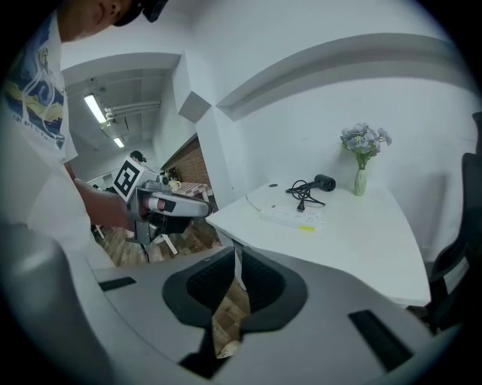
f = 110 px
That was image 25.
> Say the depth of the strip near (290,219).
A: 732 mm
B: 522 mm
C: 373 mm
C
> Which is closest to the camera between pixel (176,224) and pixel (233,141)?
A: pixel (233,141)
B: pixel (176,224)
B
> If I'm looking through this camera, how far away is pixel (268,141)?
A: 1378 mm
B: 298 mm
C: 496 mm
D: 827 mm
D
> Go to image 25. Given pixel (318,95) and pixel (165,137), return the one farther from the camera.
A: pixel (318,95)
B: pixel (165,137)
B
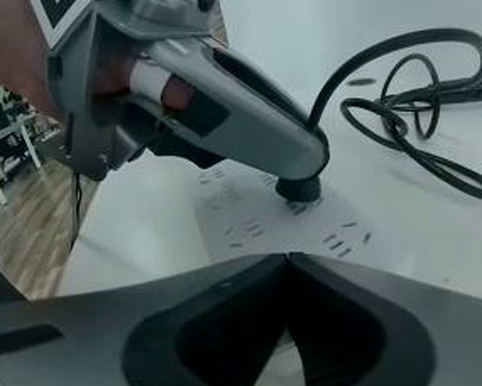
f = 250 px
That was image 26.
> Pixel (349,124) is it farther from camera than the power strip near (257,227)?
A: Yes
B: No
A
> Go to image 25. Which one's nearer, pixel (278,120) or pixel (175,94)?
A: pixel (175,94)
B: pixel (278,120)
B
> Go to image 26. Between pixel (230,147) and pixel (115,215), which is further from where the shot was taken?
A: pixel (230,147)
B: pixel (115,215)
B
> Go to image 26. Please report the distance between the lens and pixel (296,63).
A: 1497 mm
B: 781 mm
B
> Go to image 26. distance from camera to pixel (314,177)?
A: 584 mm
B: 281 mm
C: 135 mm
C
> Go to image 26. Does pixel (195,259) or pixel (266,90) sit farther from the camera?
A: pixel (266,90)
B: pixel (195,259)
B
